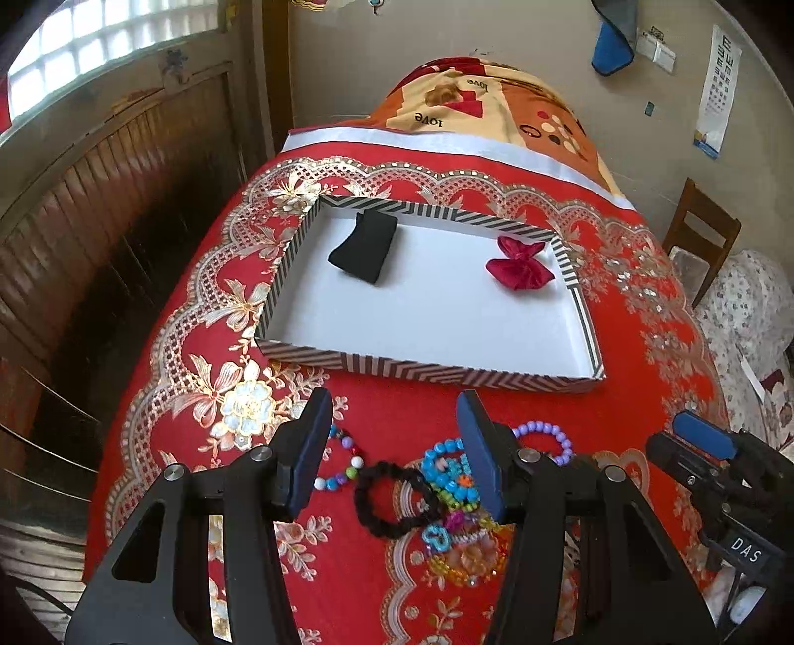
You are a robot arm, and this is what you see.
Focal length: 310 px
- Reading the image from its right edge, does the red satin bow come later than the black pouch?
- No
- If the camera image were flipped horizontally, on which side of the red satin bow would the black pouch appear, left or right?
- Right
